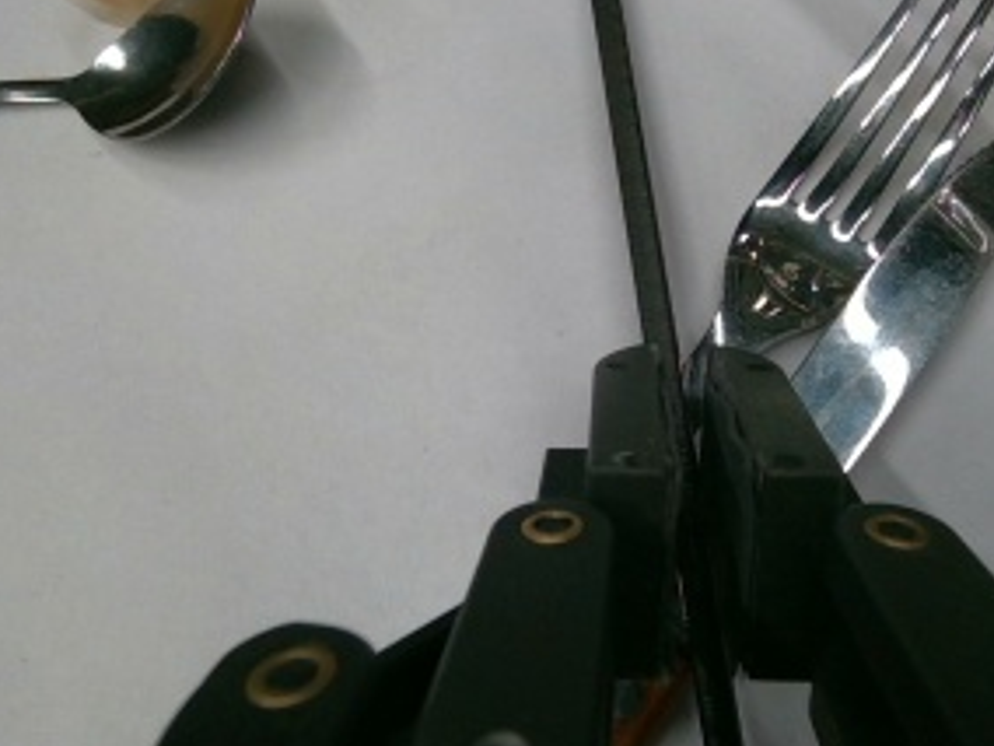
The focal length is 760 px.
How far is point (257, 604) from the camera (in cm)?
11.6
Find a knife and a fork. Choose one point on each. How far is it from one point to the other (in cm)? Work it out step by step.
Knife: at (866, 358), depth ~ 11.7 cm
Fork: at (803, 246), depth ~ 12.4 cm
Offset in the image plane ~ 2.0 cm
Depth offset = 12.4 - 11.7 = 0.7 cm
Straight-line distance = sqrt(offset in the image plane**2 + depth offset**2) = sqrt(2.0**2 + 0.7**2) = 2.1 cm
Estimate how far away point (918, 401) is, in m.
0.117
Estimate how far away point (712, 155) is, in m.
0.133
